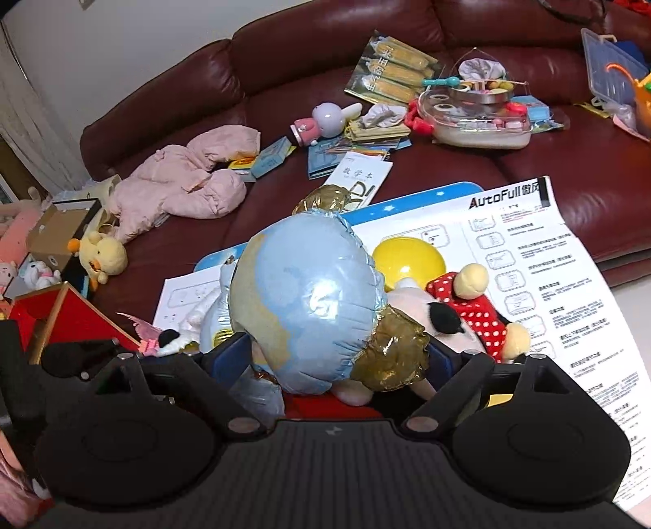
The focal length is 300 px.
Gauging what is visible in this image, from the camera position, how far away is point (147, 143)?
3.325 ft

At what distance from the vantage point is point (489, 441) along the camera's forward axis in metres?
0.05

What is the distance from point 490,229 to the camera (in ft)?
1.42

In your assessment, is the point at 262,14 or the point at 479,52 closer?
the point at 479,52

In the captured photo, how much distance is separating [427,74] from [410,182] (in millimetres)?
452

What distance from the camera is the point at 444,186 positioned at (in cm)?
52.7

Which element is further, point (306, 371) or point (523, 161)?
point (523, 161)

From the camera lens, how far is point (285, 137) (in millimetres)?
908

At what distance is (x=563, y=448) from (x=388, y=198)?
1.875 ft

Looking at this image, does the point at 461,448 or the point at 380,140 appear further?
the point at 380,140

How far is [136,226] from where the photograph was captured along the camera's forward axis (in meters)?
0.79

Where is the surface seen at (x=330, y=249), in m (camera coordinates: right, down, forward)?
(-0.001, -0.006, 0.125)

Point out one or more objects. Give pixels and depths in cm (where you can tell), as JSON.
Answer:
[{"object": "red box", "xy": [57, 313]}, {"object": "red polka-dot doll", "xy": [476, 309], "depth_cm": 28.6}, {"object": "maroon sofa", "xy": [562, 163], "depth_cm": 53.3}, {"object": "printed sheet", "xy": [541, 261], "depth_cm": 36.9}]

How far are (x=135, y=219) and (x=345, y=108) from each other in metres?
0.71

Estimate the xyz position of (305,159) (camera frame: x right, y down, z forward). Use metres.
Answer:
(-0.077, -0.289, 0.811)

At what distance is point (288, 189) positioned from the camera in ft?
2.44

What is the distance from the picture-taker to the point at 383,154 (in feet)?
2.17

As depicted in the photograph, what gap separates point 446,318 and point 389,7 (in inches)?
38.66
